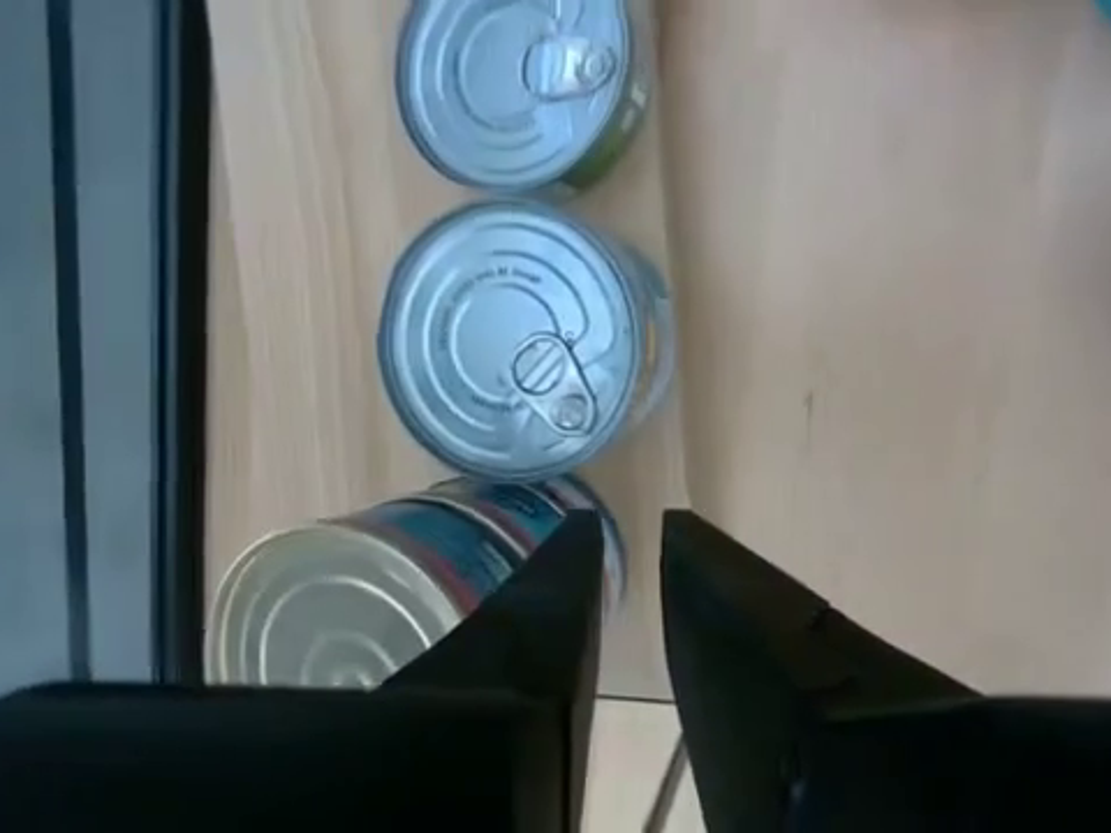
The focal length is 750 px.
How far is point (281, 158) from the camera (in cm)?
32.2
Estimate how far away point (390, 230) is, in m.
0.307
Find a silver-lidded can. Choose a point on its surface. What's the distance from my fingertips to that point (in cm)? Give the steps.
Where the fingertips would meet: pixel (624, 554), depth: about 11.0 cm
Silver-lidded can: pixel (526, 325), depth: about 22.3 cm
Forward = object depth - fingertip depth = 22.3 - 11.0 = 11.3 cm
Right of the fingertips: about -1.9 cm
Down from the fingertips: about -4.8 cm
Straight-line distance = sqrt(forward^2 + right^2 + down^2) = sqrt(11.3^2 + (-1.9)^2 + (-4.8)^2) = 12.4 cm
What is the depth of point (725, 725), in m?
0.073
